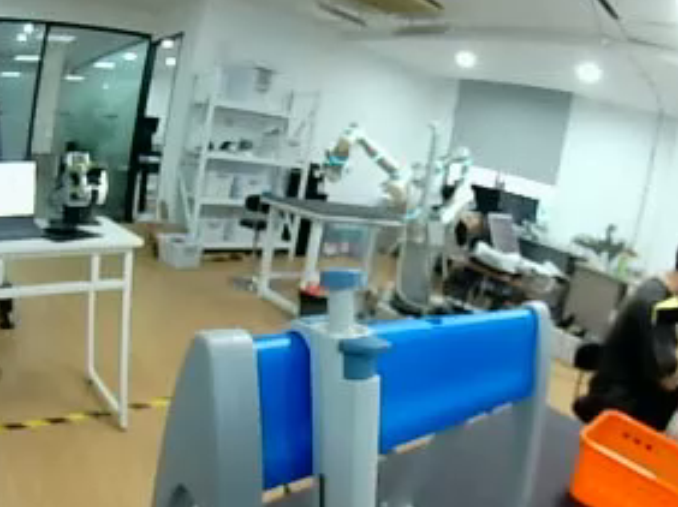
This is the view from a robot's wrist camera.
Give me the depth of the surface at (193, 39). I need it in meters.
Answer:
4.49 m
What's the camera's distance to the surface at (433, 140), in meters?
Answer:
3.24 m
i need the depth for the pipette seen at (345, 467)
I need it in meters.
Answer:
0.21 m
